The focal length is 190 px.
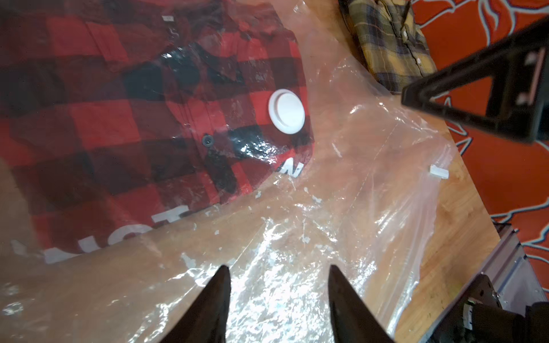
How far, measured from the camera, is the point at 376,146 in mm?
362

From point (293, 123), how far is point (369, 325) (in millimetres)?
194

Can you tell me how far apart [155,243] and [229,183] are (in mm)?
93

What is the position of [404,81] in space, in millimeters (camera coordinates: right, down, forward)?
(268, -167, 405)

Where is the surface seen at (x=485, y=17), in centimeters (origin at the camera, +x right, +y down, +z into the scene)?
(48.5, -32.4, 44.5)

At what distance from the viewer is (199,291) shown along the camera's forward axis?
19.9 centimetres

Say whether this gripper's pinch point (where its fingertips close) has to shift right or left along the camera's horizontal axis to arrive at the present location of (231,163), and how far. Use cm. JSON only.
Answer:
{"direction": "left", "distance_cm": 4.8}

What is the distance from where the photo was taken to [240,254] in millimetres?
223

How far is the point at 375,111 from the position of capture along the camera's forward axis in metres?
0.388

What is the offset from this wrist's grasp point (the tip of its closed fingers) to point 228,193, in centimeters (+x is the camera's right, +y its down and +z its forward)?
(-5.1, -2.4, 10.6)

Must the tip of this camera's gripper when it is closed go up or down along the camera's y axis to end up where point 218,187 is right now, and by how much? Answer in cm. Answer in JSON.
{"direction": "up", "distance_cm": 3.0}

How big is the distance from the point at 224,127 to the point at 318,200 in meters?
0.167

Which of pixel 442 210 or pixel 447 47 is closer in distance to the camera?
pixel 442 210

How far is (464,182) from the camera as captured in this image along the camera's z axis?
0.453 m

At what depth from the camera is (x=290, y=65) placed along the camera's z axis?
24.4 centimetres

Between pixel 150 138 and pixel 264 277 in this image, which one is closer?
pixel 150 138

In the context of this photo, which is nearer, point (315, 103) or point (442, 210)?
point (315, 103)

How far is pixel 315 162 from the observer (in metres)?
0.297

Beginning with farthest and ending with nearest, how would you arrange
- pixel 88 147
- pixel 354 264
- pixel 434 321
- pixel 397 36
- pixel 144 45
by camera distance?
pixel 397 36, pixel 434 321, pixel 354 264, pixel 144 45, pixel 88 147

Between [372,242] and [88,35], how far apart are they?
1.287 feet

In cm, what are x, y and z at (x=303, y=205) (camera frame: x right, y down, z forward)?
(3.7, 5.1, 27.1)

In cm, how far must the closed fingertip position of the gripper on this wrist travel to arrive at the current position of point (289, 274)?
16.3

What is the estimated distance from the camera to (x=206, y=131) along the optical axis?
185mm

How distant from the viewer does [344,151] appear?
32.6cm

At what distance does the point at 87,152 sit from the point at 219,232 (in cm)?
13.5

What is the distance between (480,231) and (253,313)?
0.523 m

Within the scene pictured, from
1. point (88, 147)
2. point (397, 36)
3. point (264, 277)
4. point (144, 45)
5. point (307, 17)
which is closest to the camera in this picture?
point (88, 147)
